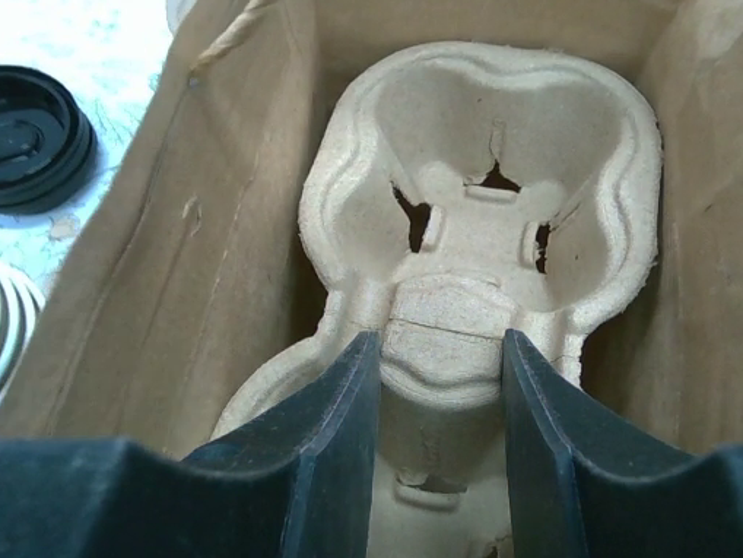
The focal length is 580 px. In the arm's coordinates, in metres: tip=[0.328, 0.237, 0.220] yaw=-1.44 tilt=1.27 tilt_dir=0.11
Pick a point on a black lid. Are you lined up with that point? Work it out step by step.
Black lid: pixel (37, 135)
Where the gripper would land if it went straight down: (443, 346)
Offset right in the image ≈ -0.252 m
Offset up in the image ≈ 0.178 m
Image right, in the arm's axes = (cos(yaw), sin(yaw)) = (cos(-1.44), sin(-1.44)) = (0.130, -0.991)
Image up, in the arm's axes = (-sin(yaw), cos(yaw)) = (0.991, 0.130)
Move = offset right × image right + offset up × image up = -0.252 × (0.130, -0.991) + 0.178 × (0.991, 0.130) = (0.144, 0.273) m
Target = tip + move = (0.328, 0.237) + (0.144, 0.273) = (0.472, 0.510) m
Length of the move = √(0.144² + 0.273²) = 0.309 m
Lined up (within 0.02 m)? 0.309 ≥ 0.02, so no
